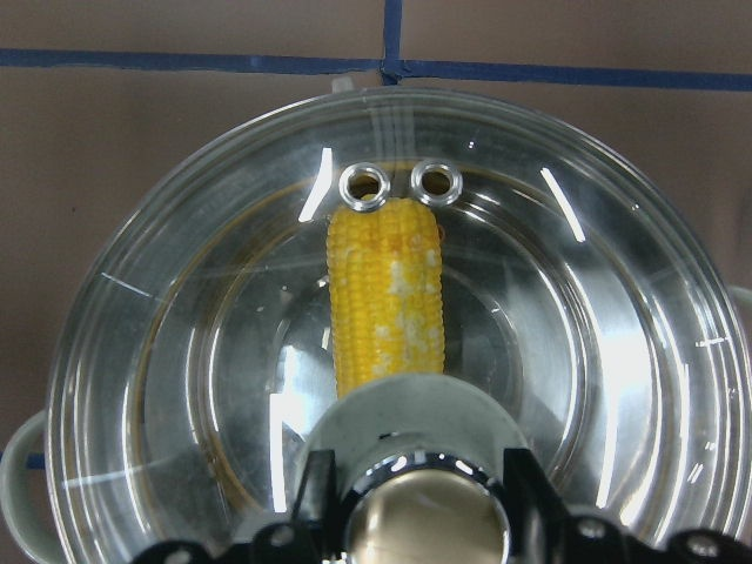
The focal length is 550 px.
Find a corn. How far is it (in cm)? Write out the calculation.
Pixel: (388, 295)
Opposite edges: (331, 299), (442, 294)
Size in pixels = sqrt((442 - 331)**2 + (299 - 294)**2) = 111 px
Actual size ~ 4.9 cm
Depth = focal length * actual size / size in pixels = 550 * 4.9 / 111 = 24.3 cm
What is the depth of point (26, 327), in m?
0.32
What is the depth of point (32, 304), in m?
0.32
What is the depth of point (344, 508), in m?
0.12
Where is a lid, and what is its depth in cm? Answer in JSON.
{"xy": [588, 354], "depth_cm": 22.5}
